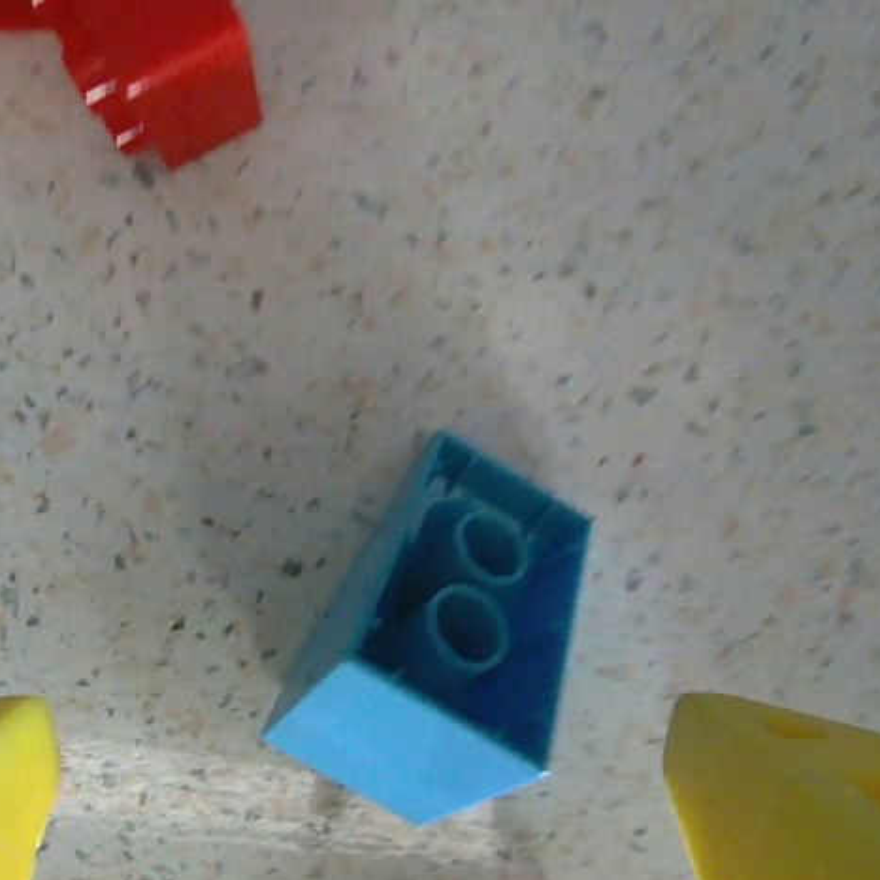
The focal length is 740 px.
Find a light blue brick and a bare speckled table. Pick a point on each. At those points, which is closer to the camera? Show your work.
Light blue brick: pixel (432, 656), depth ≈ 10.3 cm
Bare speckled table: pixel (724, 247), depth ≈ 13.3 cm
Compare the depths: 10.3 < 13.3
Closer: light blue brick
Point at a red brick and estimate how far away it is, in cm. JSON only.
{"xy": [168, 85], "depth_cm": 10.2}
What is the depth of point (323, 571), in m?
0.134
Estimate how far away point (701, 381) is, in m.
0.134
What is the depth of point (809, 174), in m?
0.133
